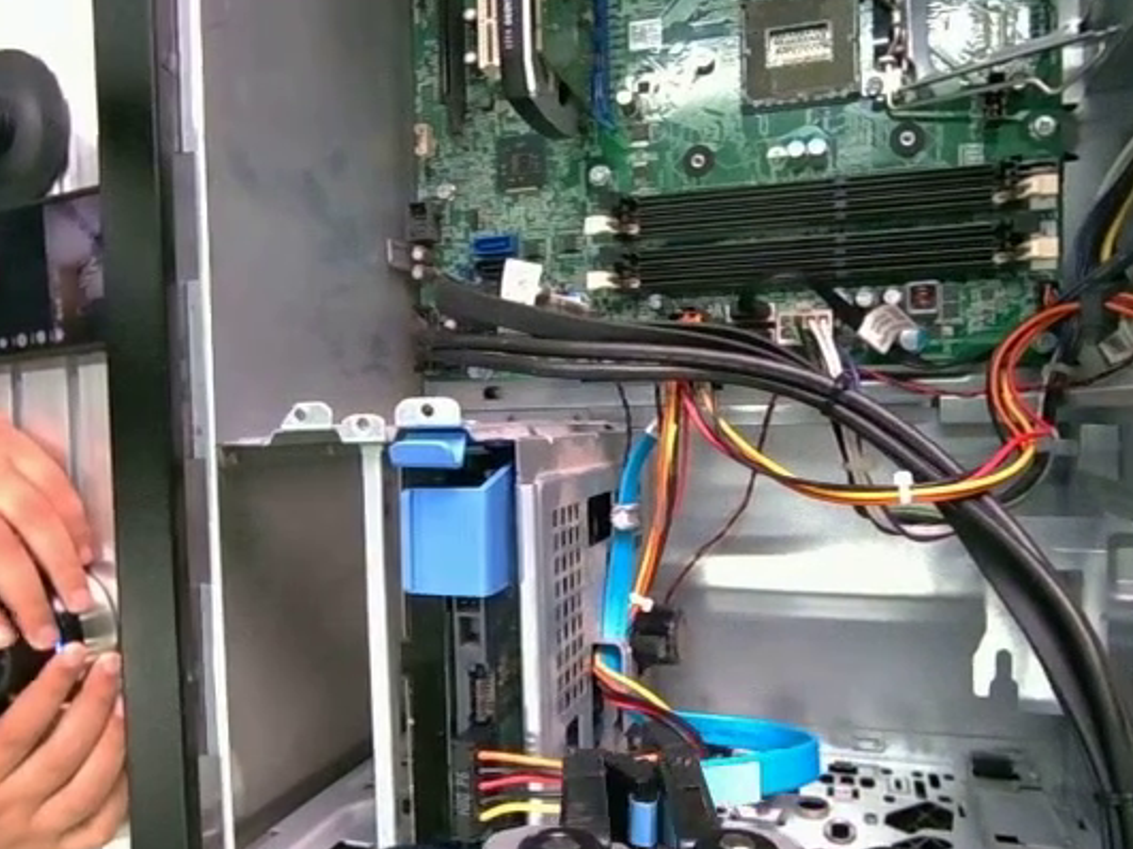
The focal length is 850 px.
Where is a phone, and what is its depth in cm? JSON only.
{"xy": [18, 269], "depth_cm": 43.5}
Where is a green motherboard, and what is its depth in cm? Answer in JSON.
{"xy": [730, 154], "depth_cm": 31.7}
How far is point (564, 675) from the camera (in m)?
0.233
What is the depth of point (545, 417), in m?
0.354
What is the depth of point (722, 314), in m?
0.315
